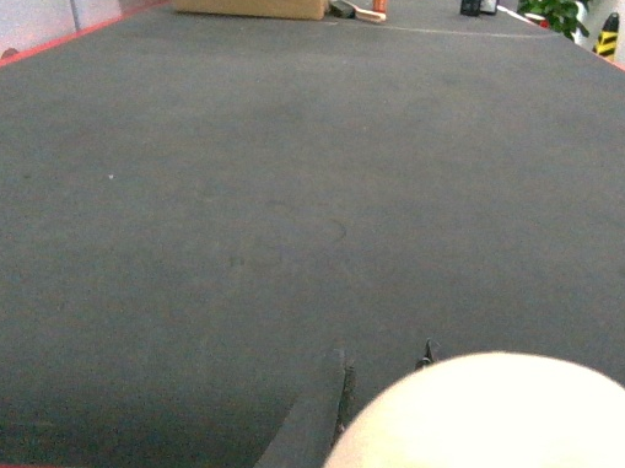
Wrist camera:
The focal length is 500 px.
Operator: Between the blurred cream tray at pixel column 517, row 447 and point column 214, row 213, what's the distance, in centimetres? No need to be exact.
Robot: About 44 cm apart.
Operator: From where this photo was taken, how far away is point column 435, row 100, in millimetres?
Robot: Somewhere near 847 mm.
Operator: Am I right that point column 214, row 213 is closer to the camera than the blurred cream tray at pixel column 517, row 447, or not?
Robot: No
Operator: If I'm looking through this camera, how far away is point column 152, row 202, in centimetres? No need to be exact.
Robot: Its depth is about 50 cm.
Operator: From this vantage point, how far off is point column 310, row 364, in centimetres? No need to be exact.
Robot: It's about 33 cm away.
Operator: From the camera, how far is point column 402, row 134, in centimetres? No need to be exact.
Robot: Roughly 69 cm from the viewpoint.
